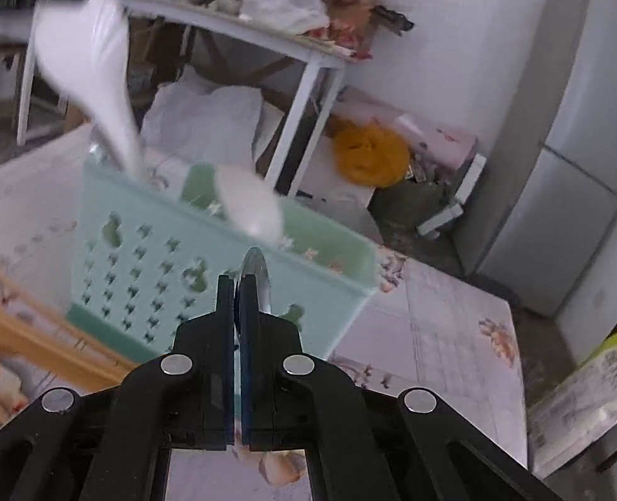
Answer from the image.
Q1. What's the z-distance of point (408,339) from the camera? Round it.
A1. 0.4 m.

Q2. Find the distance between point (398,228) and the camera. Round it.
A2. 1.9 m.

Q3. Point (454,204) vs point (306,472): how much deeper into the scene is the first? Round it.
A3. 1.7 m.

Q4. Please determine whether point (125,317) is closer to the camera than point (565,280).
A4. Yes.

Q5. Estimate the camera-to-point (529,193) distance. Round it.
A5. 1.5 m.

